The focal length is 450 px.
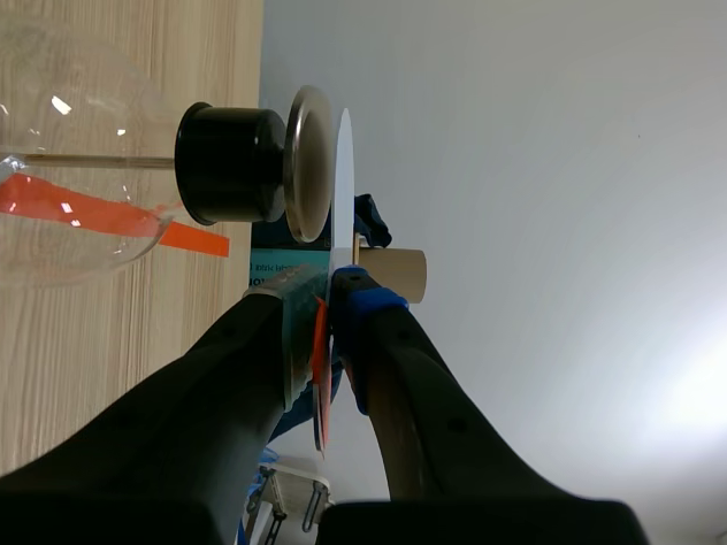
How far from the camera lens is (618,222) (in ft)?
3.529

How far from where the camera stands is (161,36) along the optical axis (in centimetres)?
32.3

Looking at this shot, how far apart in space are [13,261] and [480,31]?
92.8cm

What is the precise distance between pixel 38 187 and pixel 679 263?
4.320ft

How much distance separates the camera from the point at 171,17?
0.334 m

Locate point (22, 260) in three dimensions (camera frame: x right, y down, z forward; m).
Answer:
(-0.162, -0.006, 0.214)

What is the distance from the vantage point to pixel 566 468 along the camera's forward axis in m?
1.794

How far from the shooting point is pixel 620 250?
1118 millimetres

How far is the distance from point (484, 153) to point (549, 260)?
34.4cm

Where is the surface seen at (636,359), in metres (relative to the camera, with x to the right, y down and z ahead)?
(0.829, 0.264, 1.336)

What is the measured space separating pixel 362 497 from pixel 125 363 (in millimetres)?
2155

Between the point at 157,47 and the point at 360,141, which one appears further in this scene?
the point at 360,141

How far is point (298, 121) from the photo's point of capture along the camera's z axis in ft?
0.407

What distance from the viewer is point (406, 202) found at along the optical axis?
43.81 inches

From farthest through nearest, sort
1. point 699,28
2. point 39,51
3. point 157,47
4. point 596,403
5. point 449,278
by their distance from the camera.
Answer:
1. point 596,403
2. point 449,278
3. point 699,28
4. point 157,47
5. point 39,51

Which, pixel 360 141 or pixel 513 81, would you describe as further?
pixel 360 141

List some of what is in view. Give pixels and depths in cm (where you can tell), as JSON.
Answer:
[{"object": "disc", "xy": [343, 170]}, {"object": "metal plate", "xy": [308, 164], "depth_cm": 13.2}]

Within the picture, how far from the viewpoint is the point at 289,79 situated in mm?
985
